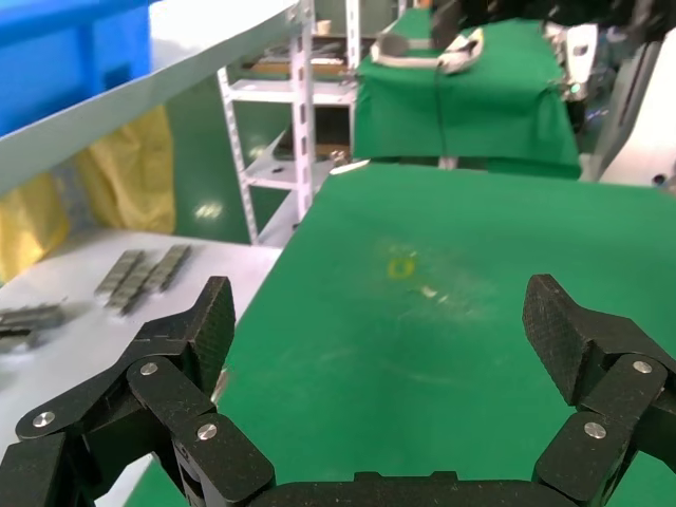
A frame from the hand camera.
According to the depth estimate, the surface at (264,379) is 43.4 cm from the camera.
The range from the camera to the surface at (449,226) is 64.2 cm.
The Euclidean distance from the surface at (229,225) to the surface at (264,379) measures 161.3 cm.
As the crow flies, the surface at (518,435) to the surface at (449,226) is 32.0 cm.
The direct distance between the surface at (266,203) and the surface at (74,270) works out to 132.4 cm.
